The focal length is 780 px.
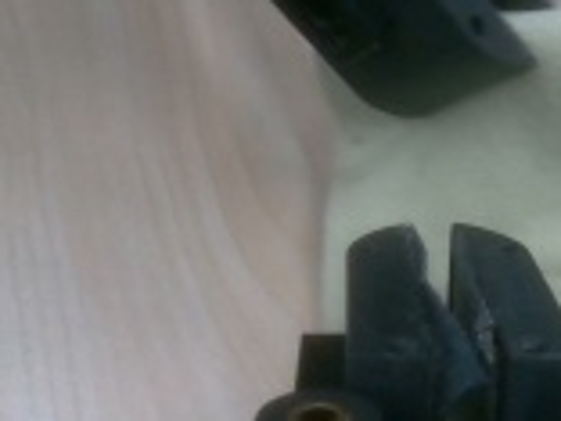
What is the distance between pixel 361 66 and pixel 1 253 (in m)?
0.084

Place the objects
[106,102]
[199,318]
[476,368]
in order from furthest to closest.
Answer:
[106,102]
[199,318]
[476,368]

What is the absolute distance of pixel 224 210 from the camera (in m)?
0.148

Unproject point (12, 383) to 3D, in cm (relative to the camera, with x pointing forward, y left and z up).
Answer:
(14.1, 4.7, -3.1)

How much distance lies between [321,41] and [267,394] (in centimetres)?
5.8

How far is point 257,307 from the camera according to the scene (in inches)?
5.41

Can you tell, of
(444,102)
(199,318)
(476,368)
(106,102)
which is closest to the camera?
(476,368)

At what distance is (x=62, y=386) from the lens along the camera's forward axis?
13.9 centimetres

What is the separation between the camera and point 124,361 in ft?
0.454

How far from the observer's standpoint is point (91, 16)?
18.0 cm

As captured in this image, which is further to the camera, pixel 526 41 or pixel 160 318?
pixel 160 318

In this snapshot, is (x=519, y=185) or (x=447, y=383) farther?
(x=519, y=185)

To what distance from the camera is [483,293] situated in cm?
7.7

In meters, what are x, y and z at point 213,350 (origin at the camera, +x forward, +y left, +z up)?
(0.135, 0.011, -0.024)

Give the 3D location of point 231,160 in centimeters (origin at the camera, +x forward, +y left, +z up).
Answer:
(15.3, 0.9, 1.0)

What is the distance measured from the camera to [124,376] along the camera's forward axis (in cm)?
13.7

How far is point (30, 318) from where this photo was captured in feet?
0.481

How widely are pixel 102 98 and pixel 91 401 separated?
64 mm

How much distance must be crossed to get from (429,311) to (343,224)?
0.057m

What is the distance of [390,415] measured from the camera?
71 mm

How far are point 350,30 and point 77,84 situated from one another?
8.6 centimetres

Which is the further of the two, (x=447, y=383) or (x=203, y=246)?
(x=203, y=246)

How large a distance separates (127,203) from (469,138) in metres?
0.075
